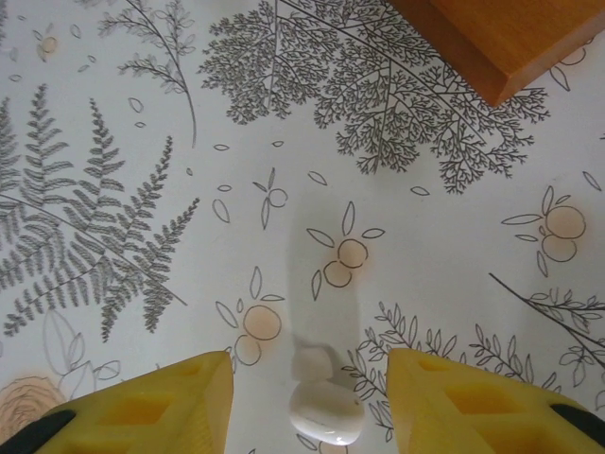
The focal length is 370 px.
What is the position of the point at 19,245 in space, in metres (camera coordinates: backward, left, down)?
(-0.149, 0.117, 0.008)

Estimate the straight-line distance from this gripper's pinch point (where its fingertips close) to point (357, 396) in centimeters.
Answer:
2.4

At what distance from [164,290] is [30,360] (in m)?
0.062

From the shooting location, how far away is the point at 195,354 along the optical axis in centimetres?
12.4

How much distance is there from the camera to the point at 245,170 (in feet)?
0.430

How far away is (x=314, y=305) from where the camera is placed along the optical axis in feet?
0.386

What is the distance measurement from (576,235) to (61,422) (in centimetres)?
12.9

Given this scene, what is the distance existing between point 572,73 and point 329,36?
7.9 centimetres

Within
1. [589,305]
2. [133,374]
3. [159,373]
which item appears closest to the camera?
[159,373]

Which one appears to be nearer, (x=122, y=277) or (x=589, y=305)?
(x=589, y=305)

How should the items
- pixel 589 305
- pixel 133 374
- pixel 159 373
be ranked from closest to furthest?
pixel 159 373
pixel 589 305
pixel 133 374

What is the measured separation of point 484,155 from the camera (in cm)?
11.3

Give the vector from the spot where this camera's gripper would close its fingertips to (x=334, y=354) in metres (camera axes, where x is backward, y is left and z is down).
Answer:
(-0.020, -0.008, 0.004)

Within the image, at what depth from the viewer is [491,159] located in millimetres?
112

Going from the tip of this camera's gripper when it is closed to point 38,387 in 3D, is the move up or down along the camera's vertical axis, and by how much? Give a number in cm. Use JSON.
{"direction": "down", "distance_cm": 2.4}

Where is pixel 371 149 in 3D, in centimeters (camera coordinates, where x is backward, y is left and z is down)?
(-12.2, -2.2, -2.5)

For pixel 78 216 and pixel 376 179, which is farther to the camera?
pixel 78 216

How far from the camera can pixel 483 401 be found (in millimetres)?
71

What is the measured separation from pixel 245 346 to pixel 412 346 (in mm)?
53

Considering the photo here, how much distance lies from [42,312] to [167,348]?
57 millimetres

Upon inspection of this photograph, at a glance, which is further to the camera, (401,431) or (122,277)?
(122,277)

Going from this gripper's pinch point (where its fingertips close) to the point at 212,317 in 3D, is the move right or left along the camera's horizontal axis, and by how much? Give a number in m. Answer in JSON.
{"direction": "left", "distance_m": 0.033}

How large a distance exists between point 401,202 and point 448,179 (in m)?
0.016

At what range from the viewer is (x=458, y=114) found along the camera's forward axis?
117mm

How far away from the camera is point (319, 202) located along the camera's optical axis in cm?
12.3

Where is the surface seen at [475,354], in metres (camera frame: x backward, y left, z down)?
(-0.105, -0.049, 0.036)

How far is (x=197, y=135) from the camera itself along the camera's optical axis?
0.138 metres
